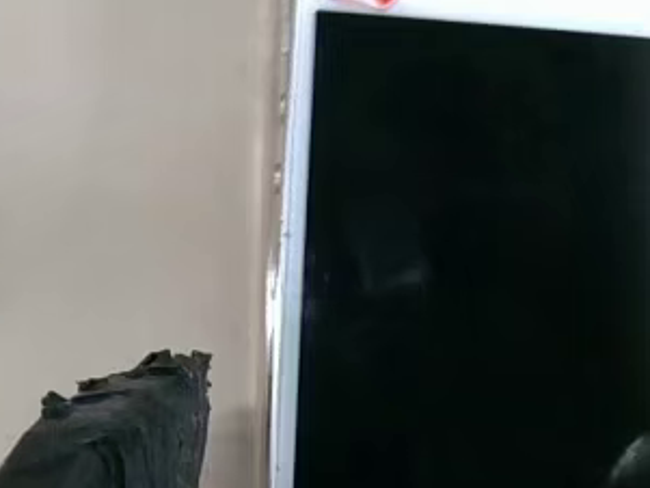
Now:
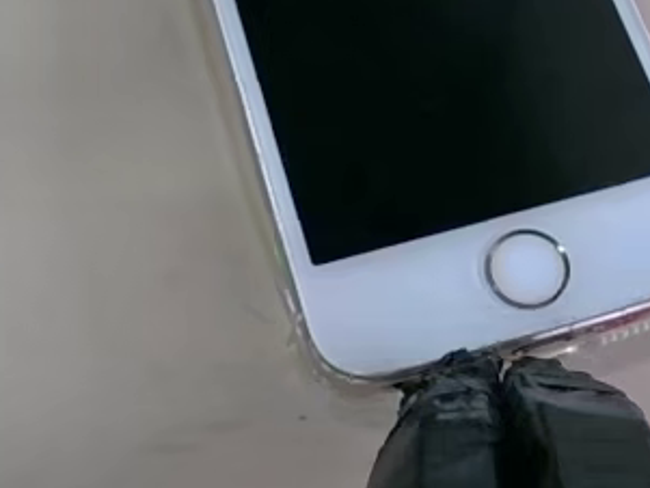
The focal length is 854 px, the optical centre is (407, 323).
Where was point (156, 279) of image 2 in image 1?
out of view
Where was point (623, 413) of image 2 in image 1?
on the gripper
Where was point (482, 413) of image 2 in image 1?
on the gripper
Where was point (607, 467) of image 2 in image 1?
on the gripper
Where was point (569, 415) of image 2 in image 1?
on the gripper
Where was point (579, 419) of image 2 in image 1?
on the gripper
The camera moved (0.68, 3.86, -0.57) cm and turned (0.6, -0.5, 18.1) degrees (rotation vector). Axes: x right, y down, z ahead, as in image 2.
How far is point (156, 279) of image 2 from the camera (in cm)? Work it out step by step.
Match in image 1: out of view, so can't triangulate
Depth: about 11.3 cm
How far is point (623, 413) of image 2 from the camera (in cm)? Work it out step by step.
Match in image 1: it moves with the camera, so can't triangulate
Depth: about 7.8 cm
